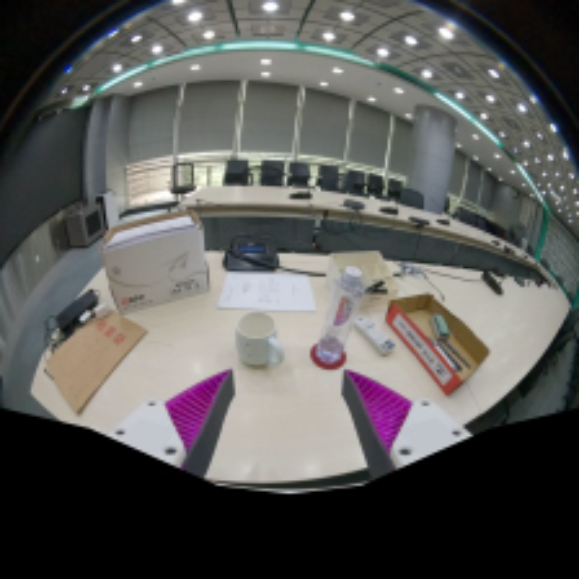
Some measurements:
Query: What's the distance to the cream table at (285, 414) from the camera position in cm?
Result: 39.4 cm
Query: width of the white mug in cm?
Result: 8.4 cm
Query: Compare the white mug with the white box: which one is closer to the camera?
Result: the white mug
